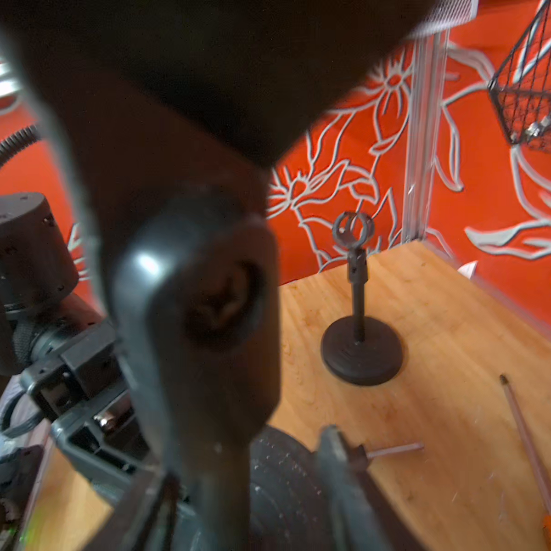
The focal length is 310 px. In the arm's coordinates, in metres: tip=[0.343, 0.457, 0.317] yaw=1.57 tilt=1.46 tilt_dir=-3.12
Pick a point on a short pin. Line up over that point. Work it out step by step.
Short pin: pixel (395, 449)
Spot straight below the gripper: below the picture
Offset right in the picture ~ 0.108 m
Offset up in the picture ~ 0.139 m
Picture right, in the arm's axes = (cos(yaw), sin(yaw)) = (cos(1.57), sin(1.57)) = (0.001, 1.000)
Picture up, in the arm's axes = (-sin(yaw), cos(yaw)) = (-1.000, 0.001)
Move = offset right * picture right + offset up * picture up = 0.108 * (0.001, 1.000) + 0.139 * (-1.000, 0.001) = (-0.139, 0.108) m
Goal = tip + move = (0.343, 0.457) + (-0.139, 0.108) = (0.204, 0.565) m
Distance to move = sqrt((-0.139)**2 + 0.108**2) = 0.176 m
Already lined up (within 0.02 m)? 0.176 >= 0.02, so no
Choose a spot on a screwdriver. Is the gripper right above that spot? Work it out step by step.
Screwdriver: pixel (532, 453)
Spot straight below the gripper: below the picture
Offset right in the picture ~ 0.241 m
Offset up in the picture ~ 0.122 m
Picture right, in the arm's axes = (cos(yaw), sin(yaw)) = (cos(1.57), sin(1.57)) = (0.001, 1.000)
Picture up, in the arm's axes = (-sin(yaw), cos(yaw)) = (-1.000, 0.001)
Move = offset right * picture right + offset up * picture up = 0.241 * (0.001, 1.000) + 0.122 * (-1.000, 0.001) = (-0.122, 0.241) m
Goal = tip + move = (0.343, 0.457) + (-0.122, 0.241) = (0.221, 0.698) m
Distance to move = sqrt((-0.122)**2 + 0.241**2) = 0.270 m
Lined up (within 0.02 m)? 0.270 >= 0.02, so no
